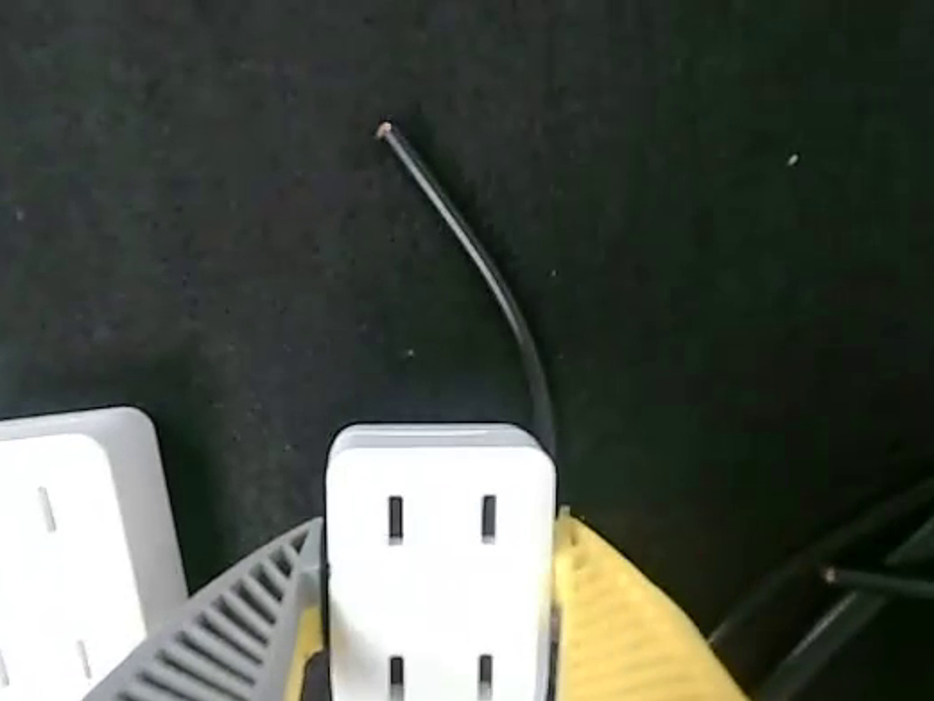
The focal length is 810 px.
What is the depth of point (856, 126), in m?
0.105
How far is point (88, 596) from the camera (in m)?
0.113
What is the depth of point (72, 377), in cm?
11.8
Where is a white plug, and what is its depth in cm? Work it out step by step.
Pixel: (441, 601)
Edges: (330, 620), (547, 620)
Apparent span = 547 - 330 = 217 px
True span ≈ 3.0 cm
Distance = focal length × true span / apparent span = 810 × 3.0 / 217 = 11.2 cm
